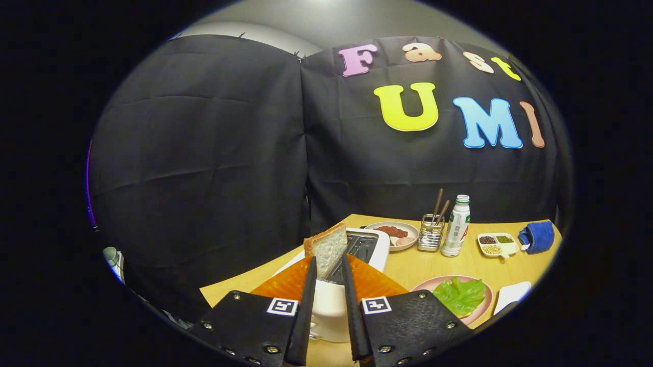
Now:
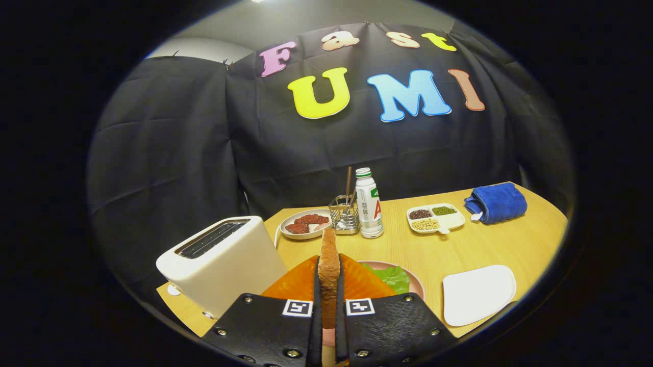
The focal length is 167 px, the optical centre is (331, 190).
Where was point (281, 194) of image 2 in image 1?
[354, 199]
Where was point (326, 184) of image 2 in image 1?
[404, 198]
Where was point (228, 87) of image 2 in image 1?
[305, 80]
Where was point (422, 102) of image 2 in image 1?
[500, 133]
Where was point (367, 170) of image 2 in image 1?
[466, 198]
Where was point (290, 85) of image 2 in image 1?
[376, 91]
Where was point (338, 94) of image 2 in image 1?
[427, 109]
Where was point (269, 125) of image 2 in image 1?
[353, 128]
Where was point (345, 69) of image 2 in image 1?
[432, 85]
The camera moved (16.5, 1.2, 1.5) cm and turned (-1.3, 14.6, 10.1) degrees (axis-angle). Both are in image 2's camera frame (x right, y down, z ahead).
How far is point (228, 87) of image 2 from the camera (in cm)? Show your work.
Same point in image 1: (305, 80)
Lens distortion: too large to triangulate
Estimated depth ≈ 75.4 cm
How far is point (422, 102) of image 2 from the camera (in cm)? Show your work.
Same point in image 1: (500, 133)
Lens distortion: too large to triangulate
Estimated depth ≈ 55.8 cm
